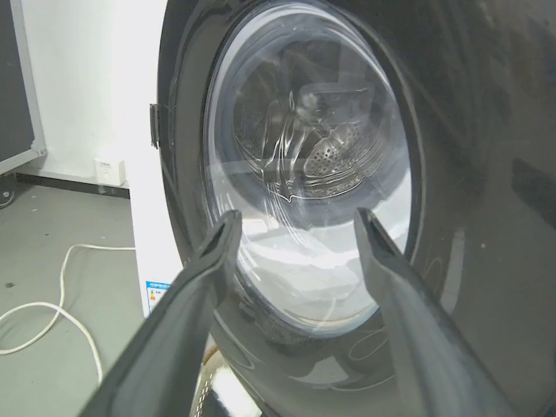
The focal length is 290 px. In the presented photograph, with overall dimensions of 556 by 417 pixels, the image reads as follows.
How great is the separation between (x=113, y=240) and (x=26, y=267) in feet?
0.699

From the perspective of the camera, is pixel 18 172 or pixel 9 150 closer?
pixel 9 150

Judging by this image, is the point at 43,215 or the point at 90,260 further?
the point at 43,215

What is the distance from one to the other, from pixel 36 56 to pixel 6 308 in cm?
78.6

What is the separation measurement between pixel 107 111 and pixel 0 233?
19.44 inches

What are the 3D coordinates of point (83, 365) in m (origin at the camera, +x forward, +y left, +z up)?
(0.576, 0.377, -0.305)

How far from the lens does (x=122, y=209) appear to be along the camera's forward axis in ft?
3.554

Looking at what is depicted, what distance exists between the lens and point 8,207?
1028 mm

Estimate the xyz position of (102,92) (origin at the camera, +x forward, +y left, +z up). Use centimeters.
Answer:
(98.0, 58.7, 38.7)

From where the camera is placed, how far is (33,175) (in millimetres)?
1148

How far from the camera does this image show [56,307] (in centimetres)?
68.3

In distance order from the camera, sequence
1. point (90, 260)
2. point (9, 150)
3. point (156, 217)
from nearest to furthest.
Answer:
point (156, 217) → point (90, 260) → point (9, 150)

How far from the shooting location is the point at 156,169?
47.4cm

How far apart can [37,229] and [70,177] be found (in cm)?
27.8

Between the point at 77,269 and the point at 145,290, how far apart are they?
33.1 cm

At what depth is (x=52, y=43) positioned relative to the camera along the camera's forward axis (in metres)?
0.919

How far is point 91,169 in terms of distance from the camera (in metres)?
1.117

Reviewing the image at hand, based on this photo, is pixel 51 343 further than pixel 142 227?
Yes

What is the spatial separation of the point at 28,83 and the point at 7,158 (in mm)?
258

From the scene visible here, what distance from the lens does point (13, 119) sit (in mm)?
942

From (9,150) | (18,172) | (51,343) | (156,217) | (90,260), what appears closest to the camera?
(156,217)

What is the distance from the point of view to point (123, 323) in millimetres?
667

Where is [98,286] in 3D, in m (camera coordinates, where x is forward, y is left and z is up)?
(0.755, 0.452, -0.199)
